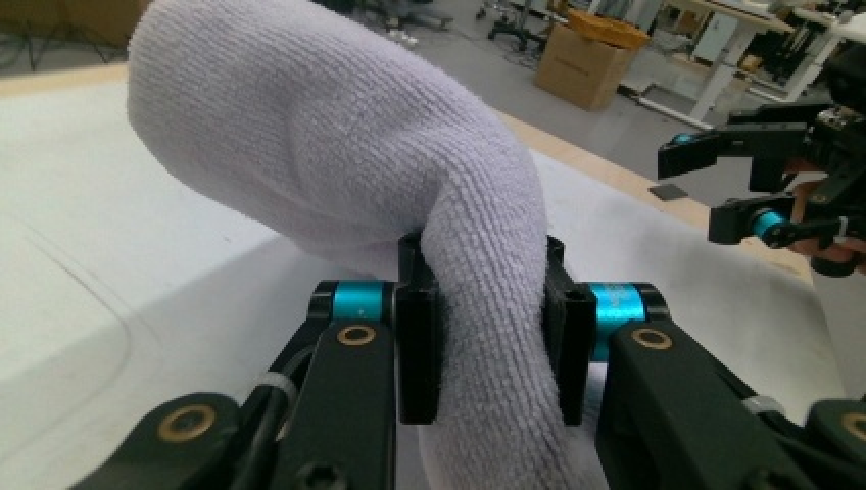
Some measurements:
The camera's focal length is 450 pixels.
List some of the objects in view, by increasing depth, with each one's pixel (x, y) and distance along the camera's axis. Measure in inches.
- white desk: [125, 290]; 7.4 in
- cardboard box: [585, 72]; 98.7 in
- white desk: [724, 68]; 113.7 in
- cardboard box: [689, 23]; 157.5 in

